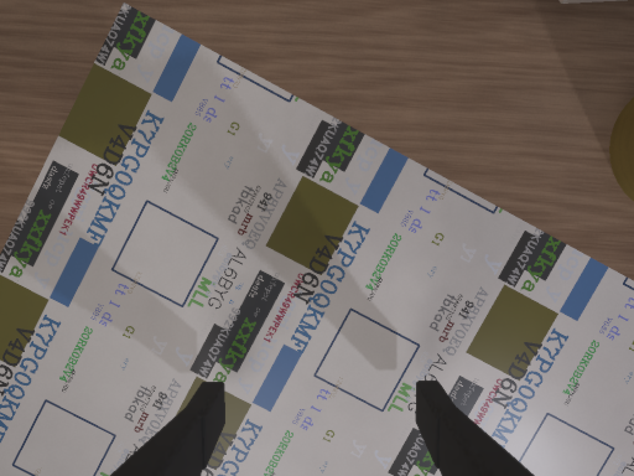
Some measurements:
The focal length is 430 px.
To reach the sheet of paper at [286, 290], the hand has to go left.
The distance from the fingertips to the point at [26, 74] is 17.8 centimeters.
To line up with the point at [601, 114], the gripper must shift right.
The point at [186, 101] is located 13.2 centimeters from the end effector's fingertips.
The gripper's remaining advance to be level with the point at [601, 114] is 2.2 centimeters.
